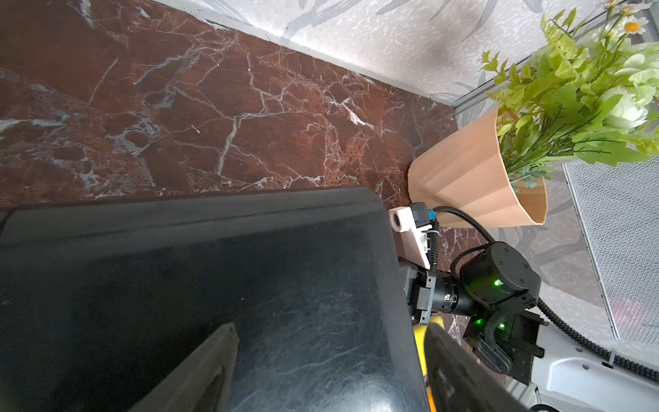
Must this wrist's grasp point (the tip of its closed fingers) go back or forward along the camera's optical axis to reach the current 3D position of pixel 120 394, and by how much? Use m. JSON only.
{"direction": "back", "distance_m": 0.017}

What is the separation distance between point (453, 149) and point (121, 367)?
1.524 ft

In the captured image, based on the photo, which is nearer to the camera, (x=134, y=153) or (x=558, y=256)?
(x=134, y=153)

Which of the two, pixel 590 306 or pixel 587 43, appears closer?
pixel 587 43

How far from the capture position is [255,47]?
0.36 metres

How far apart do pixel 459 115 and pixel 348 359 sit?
0.83m

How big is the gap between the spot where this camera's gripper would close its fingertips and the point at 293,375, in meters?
0.03

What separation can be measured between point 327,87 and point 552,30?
0.30 meters

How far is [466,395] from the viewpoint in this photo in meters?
0.07

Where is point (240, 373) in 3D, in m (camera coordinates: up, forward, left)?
(-0.067, 0.097, 0.037)

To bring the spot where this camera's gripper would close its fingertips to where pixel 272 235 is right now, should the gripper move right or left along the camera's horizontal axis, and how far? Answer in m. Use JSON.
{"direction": "left", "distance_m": 0.029}

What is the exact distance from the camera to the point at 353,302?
13.6 cm

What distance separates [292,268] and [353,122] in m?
0.38

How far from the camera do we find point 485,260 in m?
0.29

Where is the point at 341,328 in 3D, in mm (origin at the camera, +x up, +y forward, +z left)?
(-64, 127, -7)

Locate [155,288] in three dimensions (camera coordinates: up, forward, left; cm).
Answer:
(-3.0, 9.0, 6.7)

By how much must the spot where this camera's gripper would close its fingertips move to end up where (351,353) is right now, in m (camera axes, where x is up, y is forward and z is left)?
(-0.026, 0.032, -0.013)

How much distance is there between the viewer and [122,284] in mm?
85

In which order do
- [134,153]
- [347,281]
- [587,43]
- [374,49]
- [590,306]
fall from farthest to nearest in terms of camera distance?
[590,306] > [374,49] > [587,43] > [134,153] > [347,281]

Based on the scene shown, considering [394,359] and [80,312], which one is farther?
[394,359]

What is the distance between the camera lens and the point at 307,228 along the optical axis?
0.430ft

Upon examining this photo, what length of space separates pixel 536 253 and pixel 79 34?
96.6 cm

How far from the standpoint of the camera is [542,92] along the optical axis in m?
0.30

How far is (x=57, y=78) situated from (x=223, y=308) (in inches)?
11.56

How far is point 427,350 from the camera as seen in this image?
0.09 meters

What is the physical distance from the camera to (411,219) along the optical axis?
32.0 centimetres

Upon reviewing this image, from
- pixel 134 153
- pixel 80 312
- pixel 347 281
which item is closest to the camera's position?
pixel 80 312
